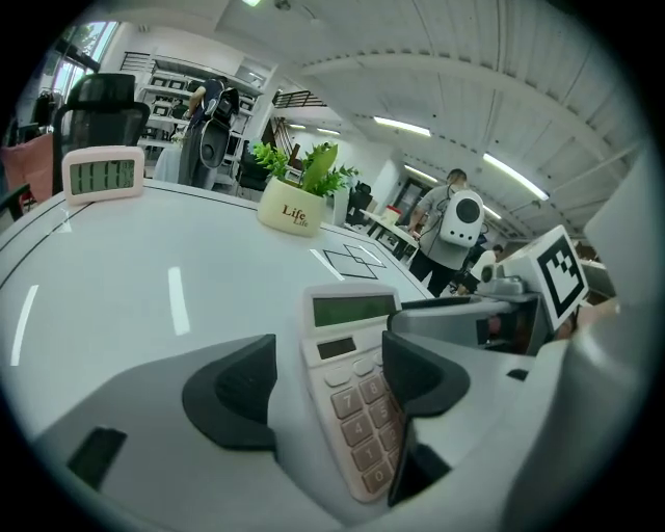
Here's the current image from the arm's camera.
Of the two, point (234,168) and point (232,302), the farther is point (234,168).
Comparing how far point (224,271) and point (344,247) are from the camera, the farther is point (344,247).
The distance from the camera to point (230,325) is 4.1 inches.
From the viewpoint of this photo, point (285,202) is 9.6 inches away.
